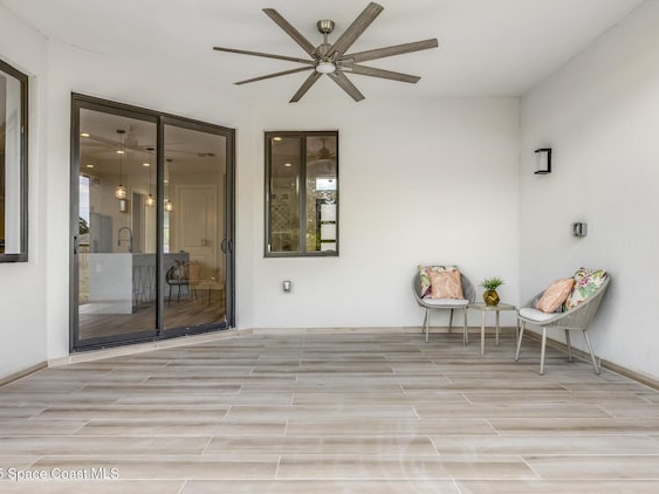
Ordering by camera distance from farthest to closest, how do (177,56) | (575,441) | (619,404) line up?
(177,56) → (619,404) → (575,441)

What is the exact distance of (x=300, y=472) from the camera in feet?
6.45

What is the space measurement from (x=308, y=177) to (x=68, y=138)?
8.36 feet

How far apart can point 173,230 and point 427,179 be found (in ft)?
9.92

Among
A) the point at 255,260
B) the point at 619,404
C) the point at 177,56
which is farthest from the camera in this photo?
the point at 255,260

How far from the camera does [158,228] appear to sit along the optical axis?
4463 mm

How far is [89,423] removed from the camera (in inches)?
100

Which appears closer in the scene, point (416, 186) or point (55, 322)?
point (55, 322)

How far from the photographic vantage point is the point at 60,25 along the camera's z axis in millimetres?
3598

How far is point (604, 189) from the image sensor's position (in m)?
3.72

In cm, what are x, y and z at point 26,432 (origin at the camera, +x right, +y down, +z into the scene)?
(-167, 103, 241)

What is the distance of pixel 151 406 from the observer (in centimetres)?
280

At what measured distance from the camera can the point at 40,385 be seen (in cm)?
326

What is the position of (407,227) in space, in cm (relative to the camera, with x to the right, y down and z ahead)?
(97, -24, 534)

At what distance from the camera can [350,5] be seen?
3.24 meters

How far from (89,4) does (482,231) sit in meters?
4.53

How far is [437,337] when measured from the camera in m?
4.97

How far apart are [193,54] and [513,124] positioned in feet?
12.3

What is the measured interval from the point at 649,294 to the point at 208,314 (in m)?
4.16

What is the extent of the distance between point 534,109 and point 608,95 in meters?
1.33

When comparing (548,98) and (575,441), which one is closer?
(575,441)

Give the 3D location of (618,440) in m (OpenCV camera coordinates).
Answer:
(1.52, 1.02, 2.26)

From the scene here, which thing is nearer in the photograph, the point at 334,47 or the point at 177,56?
the point at 334,47
